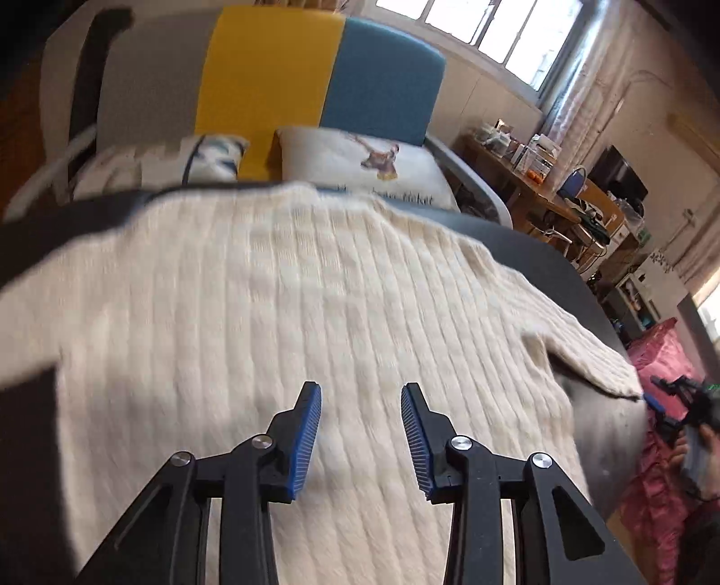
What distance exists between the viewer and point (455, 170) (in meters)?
0.728

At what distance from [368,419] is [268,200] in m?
0.238

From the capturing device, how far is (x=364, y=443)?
172 millimetres

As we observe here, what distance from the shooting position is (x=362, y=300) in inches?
9.57

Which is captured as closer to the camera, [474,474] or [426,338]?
[474,474]

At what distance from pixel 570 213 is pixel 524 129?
570 mm

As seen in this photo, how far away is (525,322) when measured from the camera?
31.1cm

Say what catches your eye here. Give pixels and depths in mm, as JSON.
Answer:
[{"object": "dark desk", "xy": [531, 243], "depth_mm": 529}, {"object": "cream knit sweater", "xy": [315, 315], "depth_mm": 219}]

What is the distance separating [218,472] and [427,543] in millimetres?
158

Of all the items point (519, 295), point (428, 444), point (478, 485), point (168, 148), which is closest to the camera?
point (478, 485)

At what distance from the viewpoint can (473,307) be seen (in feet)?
0.960

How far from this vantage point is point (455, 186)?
0.775m

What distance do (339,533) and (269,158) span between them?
890 millimetres

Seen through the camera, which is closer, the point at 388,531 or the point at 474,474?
the point at 474,474

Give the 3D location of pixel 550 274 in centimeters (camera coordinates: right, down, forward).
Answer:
(39.7, -8.3, 46.9)

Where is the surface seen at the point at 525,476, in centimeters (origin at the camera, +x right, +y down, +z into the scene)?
(5.2, 5.1, 6.4)

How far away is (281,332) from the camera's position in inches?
7.86

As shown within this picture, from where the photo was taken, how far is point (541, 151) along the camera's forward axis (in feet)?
3.178
